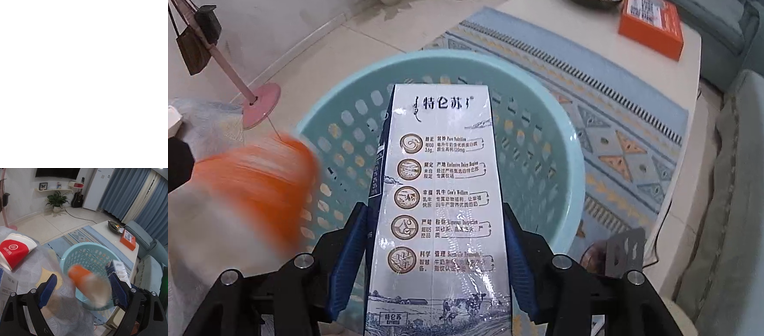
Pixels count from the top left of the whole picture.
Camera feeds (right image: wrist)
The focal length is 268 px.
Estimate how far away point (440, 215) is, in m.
0.11
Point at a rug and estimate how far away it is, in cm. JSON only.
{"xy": [630, 124], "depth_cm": 45.5}
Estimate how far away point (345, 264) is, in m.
0.08
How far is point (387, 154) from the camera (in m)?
0.13
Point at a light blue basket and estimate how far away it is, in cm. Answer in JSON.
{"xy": [556, 132], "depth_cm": 19.8}
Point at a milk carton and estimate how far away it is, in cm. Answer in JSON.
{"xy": [436, 210], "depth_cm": 11.1}
